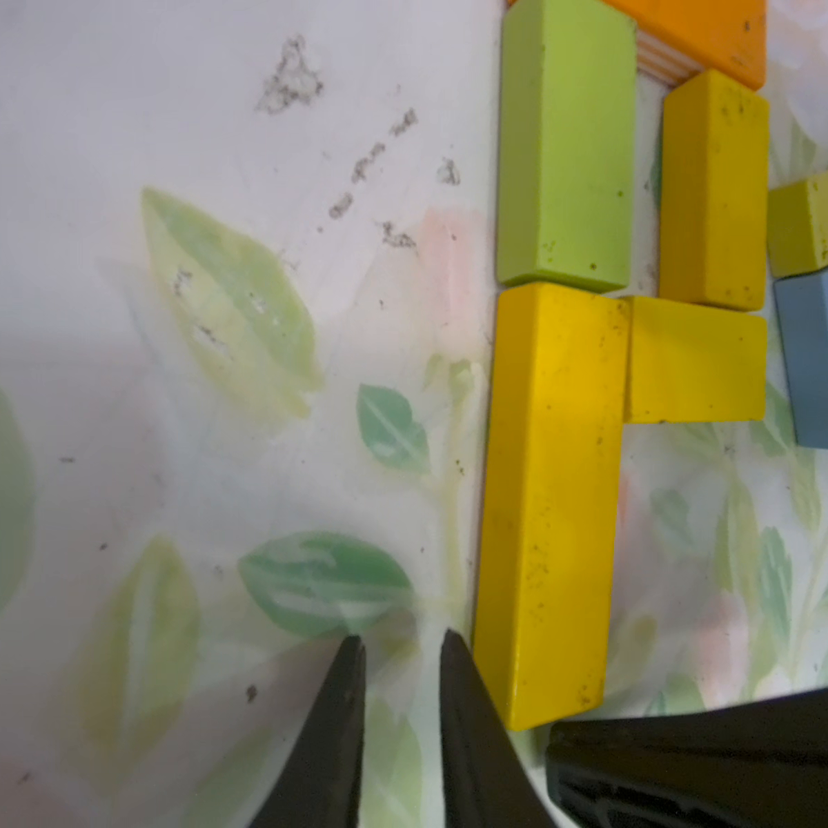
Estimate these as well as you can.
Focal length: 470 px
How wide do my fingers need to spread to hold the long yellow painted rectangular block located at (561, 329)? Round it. Roughly 3cm.
